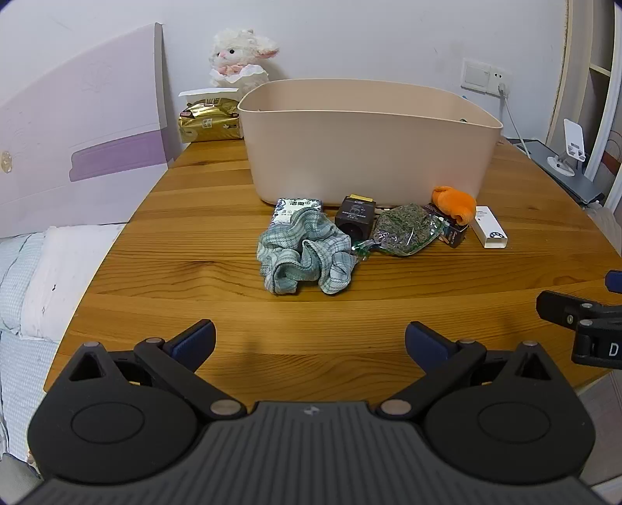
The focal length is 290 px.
How far is the beige plastic tub seen at (369, 155) beyond the crumpled green checked cloth seen at (305, 255) as seen from the camera? Report lengths in mm. No need to be exact. Answer: About 46 millimetres.
Any idea how far the beige plastic tub seen at (369, 155) is from the spot at pixel (339, 152)? Report lengths in mm. No need to be exact. Answer: About 30 millimetres.
Calculate the distance from the crumpled green checked cloth seen at (305, 255) to the spot at pixel (301, 48). Report lengths in mm. No need to be exact. Answer: About 628 millimetres.
Which is farther out, the spot at pixel (445, 154) or the spot at pixel (301, 48)? Answer: The spot at pixel (301, 48).
How much farther from the camera is the spot at pixel (459, 30) than the spot at pixel (216, 238)? Report lengths in mm. No need to be exact. Answer: About 220 millimetres.
The spot at pixel (318, 154) — depth? Report lengths in mm. No need to be exact. Answer: About 275 millimetres.
depth check: the spot at pixel (339, 152) beyond the spot at pixel (309, 353)? Yes or no? Answer: Yes.
